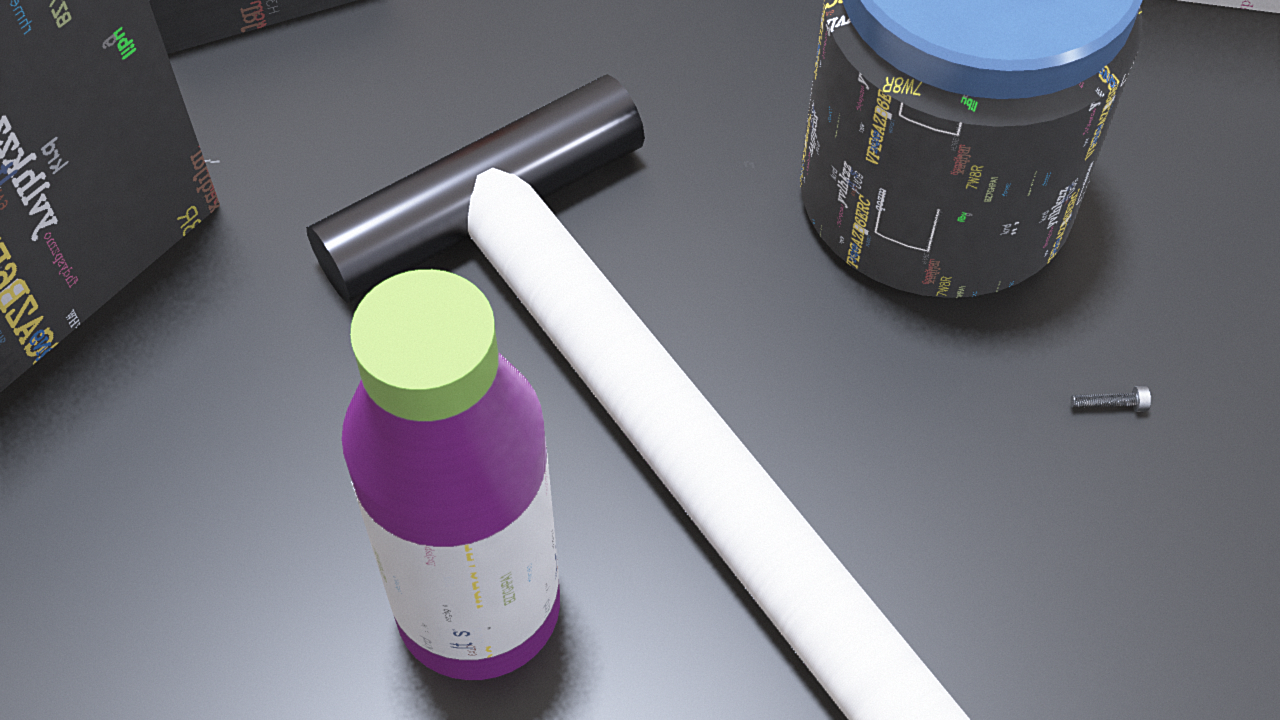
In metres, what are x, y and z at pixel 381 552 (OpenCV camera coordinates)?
(-0.063, 0.047, 0.397)

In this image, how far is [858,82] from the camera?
1.489ft

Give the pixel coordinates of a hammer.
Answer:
(632, 377)

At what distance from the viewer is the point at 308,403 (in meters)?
0.495

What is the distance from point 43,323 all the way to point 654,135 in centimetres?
20.5

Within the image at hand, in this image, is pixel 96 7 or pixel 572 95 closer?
pixel 96 7

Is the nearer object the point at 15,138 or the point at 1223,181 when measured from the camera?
the point at 15,138

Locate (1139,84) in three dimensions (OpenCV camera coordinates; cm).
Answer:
(17.2, -9.5, 56.5)

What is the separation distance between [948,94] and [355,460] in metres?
0.189

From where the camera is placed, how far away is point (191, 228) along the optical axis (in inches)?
20.83

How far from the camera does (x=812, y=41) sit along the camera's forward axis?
1.886 feet

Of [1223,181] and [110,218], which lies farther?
[1223,181]

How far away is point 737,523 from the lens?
1.469 ft

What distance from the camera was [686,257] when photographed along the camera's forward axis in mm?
525

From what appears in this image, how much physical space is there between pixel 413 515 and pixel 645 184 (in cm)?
20.5

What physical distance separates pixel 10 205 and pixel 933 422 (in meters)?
0.274

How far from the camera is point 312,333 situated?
50.9 centimetres

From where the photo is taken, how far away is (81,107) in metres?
0.458
